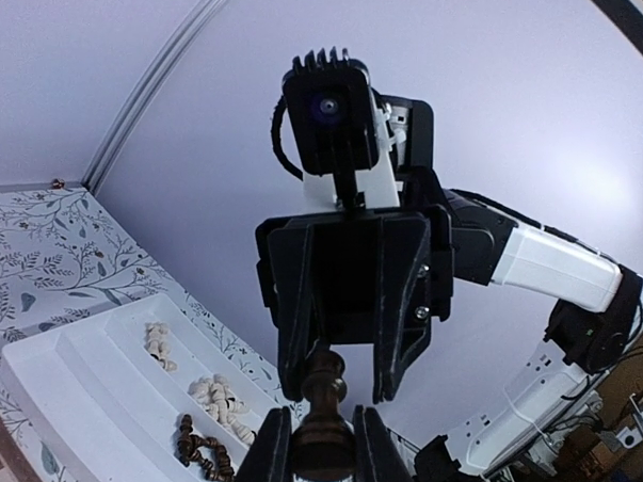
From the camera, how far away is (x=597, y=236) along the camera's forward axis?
0.533m

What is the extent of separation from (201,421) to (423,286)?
1.053 ft

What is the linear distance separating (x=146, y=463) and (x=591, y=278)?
46.7 centimetres

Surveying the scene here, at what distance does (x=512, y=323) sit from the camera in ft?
1.919

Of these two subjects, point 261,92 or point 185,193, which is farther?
point 185,193

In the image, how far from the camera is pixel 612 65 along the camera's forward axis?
47.8cm

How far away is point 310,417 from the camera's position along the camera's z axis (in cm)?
8.5

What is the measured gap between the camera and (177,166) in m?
0.617

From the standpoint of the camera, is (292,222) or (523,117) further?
(523,117)

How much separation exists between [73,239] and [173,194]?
21.2cm

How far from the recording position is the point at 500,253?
0.851 feet

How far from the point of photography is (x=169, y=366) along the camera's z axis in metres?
0.401

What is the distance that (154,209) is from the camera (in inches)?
24.91

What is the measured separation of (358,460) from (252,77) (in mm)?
620

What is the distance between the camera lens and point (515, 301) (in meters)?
0.578

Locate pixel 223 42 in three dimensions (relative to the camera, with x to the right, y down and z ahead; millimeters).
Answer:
(-178, -360, 576)

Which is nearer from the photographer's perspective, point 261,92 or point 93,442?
point 93,442

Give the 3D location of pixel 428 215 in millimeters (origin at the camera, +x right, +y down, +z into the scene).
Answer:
(55, -13, 182)

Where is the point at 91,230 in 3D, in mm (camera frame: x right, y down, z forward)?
(-372, -16, 508)

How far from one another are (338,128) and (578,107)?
60.1 centimetres

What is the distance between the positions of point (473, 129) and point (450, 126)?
0.041m

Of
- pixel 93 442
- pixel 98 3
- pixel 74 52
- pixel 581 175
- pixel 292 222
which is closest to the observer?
pixel 292 222

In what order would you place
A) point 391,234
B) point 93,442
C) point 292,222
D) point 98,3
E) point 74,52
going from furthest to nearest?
point 74,52
point 98,3
point 93,442
point 292,222
point 391,234
